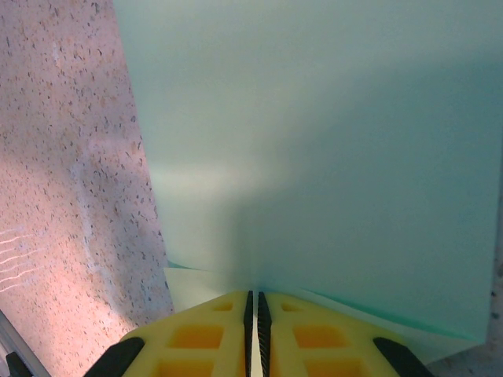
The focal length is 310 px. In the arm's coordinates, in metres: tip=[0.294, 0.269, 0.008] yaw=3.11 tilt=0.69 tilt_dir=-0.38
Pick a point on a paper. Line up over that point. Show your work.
Paper: pixel (322, 135)
Spot straight below the gripper: (261, 302)
Offset right in the picture ~ 0.018 m
Offset up in the picture ~ 0.052 m
Picture right, in the arm's axes = (cos(yaw), sin(yaw)) = (cos(3.11), sin(3.11)) = (-1.000, 0.032)
Picture up, in the arm's axes = (-sin(yaw), cos(yaw)) = (-0.032, -1.000)
Move = offset right * picture right + offset up * picture up = 0.018 * (-1.000, 0.032) + 0.052 * (-0.032, -1.000) = (-0.020, -0.051) m
Goal = tip + move = (0.294, 0.269) + (-0.020, -0.051) = (0.274, 0.218) m
Length of the move = sqrt((-0.020)**2 + (-0.051)**2) = 0.055 m
Lined up already (within 0.02 m)? 0.055 >= 0.02, so no
